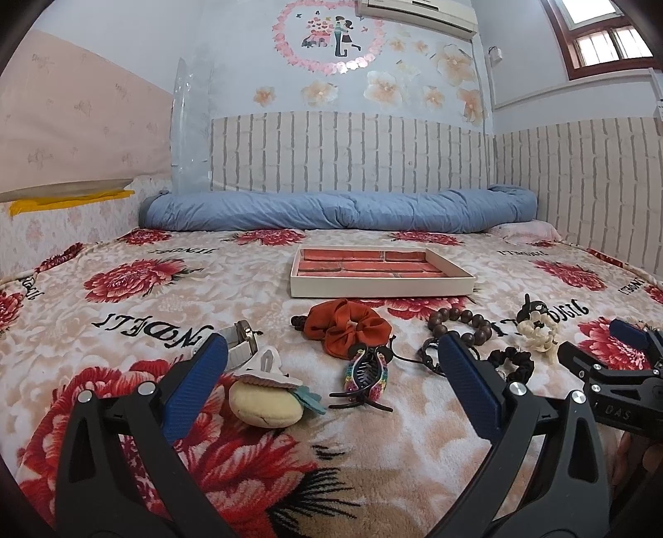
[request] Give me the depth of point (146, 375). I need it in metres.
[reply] About 0.188 m from the camera.
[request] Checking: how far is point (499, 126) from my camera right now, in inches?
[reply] Close to 50.1 in.
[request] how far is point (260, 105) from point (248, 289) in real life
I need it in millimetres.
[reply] The distance is about 1294 mm.
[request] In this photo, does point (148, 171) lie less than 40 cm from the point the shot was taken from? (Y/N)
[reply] N.
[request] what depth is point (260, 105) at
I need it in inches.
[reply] Its depth is about 49.1 in.
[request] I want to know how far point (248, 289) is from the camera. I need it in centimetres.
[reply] About 42.8 cm.
